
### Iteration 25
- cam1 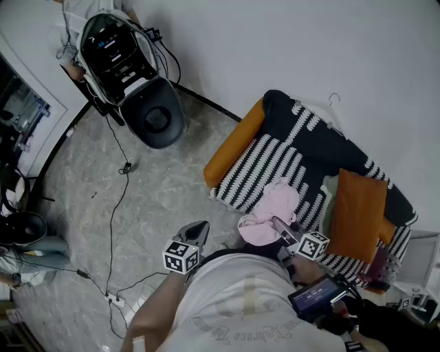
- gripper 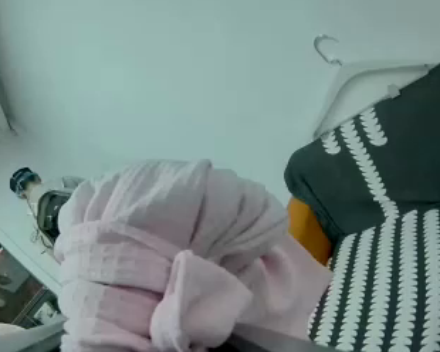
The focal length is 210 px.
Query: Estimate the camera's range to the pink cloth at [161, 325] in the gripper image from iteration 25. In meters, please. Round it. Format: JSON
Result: {"value_m": 0.06}

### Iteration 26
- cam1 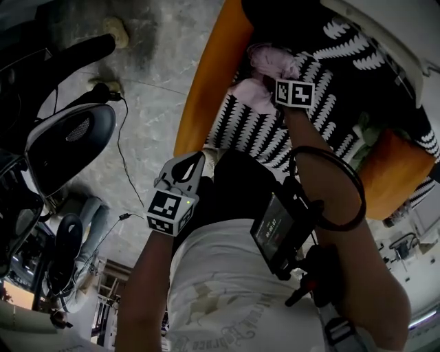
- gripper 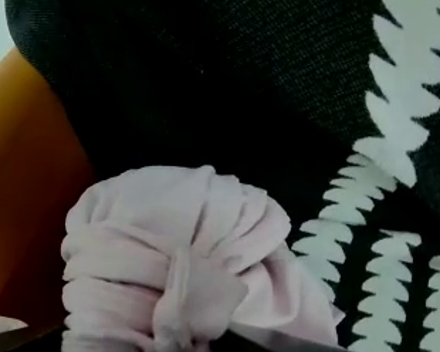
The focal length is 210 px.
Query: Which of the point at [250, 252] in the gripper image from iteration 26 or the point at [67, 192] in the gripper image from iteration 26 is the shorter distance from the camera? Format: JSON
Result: {"value": "point at [250, 252] in the gripper image from iteration 26"}
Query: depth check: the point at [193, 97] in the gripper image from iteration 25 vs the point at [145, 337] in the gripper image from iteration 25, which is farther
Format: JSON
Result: {"value": "point at [193, 97] in the gripper image from iteration 25"}
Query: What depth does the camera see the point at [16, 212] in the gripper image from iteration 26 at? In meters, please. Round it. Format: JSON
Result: {"value_m": 0.10}
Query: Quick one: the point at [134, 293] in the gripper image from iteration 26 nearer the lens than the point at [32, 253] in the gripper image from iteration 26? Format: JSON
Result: {"value": true}
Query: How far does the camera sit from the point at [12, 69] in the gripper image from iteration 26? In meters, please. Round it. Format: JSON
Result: {"value_m": 0.10}
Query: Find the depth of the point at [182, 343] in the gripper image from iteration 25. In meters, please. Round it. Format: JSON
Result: {"value_m": 0.06}
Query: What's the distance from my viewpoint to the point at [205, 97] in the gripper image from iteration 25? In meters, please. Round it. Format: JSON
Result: {"value_m": 0.76}
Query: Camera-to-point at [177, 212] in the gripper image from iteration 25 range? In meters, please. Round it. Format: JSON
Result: {"value_m": 0.09}
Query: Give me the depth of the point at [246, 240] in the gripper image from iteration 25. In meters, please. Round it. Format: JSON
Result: {"value_m": 0.10}
